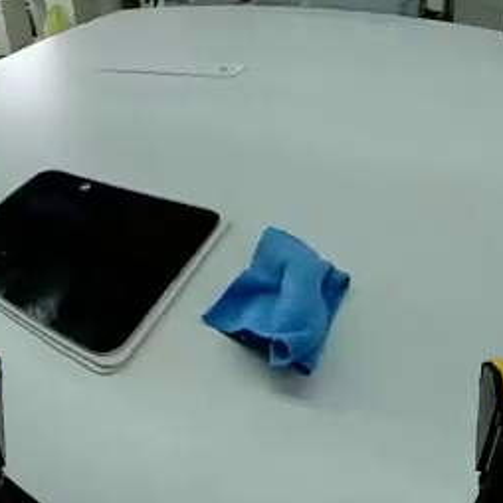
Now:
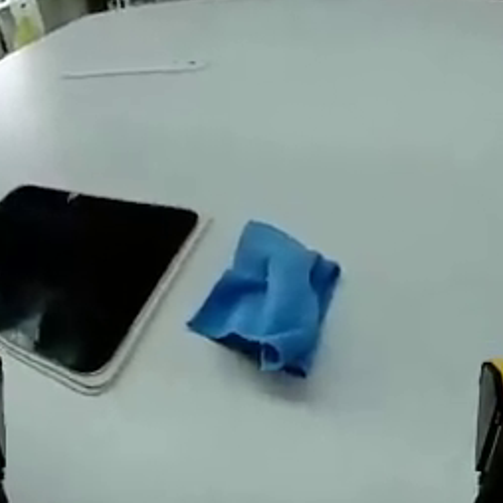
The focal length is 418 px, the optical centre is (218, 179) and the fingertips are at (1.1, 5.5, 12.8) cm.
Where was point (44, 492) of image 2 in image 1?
[50, 464]
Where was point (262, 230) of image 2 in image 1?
[280, 237]
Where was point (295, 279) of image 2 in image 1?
[308, 285]
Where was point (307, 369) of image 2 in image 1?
[313, 368]
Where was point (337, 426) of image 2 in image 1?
[339, 425]
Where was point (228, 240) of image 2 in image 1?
[247, 243]
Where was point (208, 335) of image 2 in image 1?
[221, 329]
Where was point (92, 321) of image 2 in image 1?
[110, 305]
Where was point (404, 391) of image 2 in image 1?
[403, 398]
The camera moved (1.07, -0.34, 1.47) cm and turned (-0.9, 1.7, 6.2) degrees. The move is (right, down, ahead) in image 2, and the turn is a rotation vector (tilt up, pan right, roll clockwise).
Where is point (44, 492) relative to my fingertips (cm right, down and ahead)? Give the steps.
Match in image 1: (50, 464)
Lens distortion: too large to triangulate
Depth by eye ≈ 16.1 cm
Right of the camera ≈ -9.3 cm
Down from the camera ≈ 16.7 cm
Offset = (right, down, depth) - fingertips = (-9.3, 16.7, 16.1) - (1.1, 5.5, 12.8) = (-10.4, 11.2, 3.3) cm
Is that point where the fingertips would close? no
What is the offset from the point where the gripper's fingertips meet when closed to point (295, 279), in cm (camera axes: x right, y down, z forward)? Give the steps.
Match in image 1: (308, 285)
Lens distortion: too large to triangulate
Depth by eye ≈ 22.3 cm
Right of the camera ≈ 4.2 cm
Down from the camera ≈ 5.6 cm
Offset = (right, down, depth) - fingertips = (4.2, 5.6, 22.3) - (1.1, 5.5, 12.8) = (3.1, 0.1, 9.5) cm
Is that point where the fingertips would close? no
